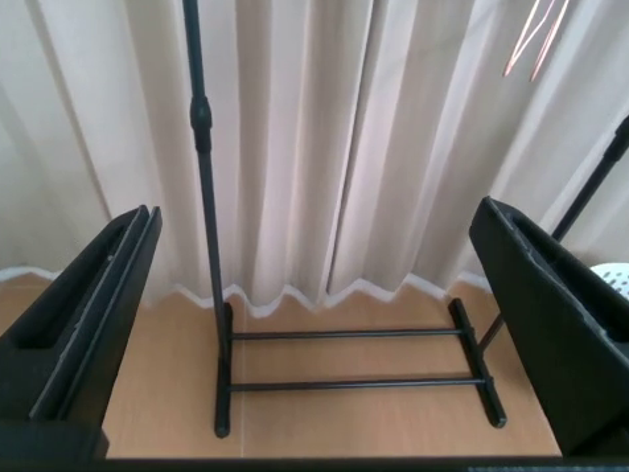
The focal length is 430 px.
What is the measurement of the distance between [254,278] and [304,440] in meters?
0.47

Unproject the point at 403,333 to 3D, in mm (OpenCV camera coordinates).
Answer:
(278, 310, 1394)

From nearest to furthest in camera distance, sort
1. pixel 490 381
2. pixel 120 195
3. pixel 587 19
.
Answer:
pixel 587 19, pixel 120 195, pixel 490 381

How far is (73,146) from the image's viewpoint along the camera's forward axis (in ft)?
3.22

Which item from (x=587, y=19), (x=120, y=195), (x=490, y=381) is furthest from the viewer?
(x=490, y=381)

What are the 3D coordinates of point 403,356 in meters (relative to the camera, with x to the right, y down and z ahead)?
(0.269, 0.369, 1.347)

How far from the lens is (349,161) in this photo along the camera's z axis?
1.04 meters

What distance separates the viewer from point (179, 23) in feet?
2.58

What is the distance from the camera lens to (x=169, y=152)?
1.00 m

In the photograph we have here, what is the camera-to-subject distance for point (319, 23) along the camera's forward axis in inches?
33.18

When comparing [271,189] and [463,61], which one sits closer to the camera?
[463,61]

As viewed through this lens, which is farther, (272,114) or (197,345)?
(197,345)

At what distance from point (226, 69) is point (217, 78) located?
0.03 m

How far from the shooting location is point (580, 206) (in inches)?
35.08

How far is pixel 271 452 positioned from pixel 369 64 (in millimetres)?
964

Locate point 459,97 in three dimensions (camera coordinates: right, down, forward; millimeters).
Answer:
(324, -314, 999)

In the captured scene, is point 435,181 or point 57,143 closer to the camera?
point 57,143

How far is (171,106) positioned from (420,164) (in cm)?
60.7

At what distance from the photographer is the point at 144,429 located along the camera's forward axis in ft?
3.65

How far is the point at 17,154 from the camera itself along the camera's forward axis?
1031mm

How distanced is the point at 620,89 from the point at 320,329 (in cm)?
99.3

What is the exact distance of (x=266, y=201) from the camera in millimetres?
1095

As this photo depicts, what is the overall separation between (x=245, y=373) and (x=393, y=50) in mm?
936
